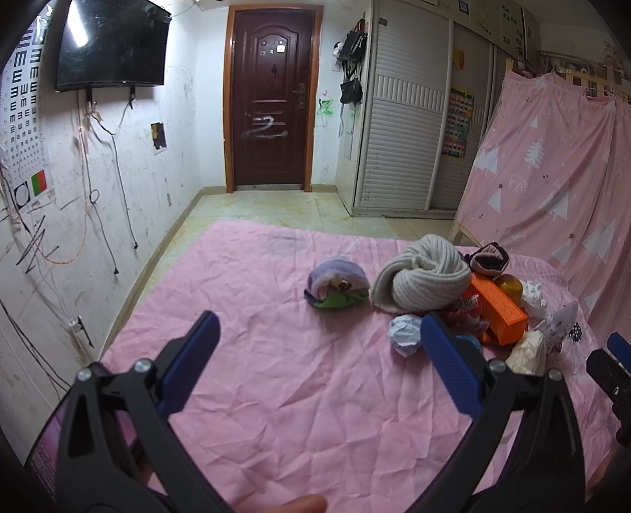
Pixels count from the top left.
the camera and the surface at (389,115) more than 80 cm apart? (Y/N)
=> Y.
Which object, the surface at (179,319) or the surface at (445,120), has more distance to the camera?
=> The surface at (445,120).
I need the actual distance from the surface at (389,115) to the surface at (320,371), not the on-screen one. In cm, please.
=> 194 cm.
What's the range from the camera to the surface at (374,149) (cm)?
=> 179 cm.
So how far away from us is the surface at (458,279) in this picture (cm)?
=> 16 cm.
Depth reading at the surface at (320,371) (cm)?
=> 16 cm.
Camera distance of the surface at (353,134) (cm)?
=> 184 cm.
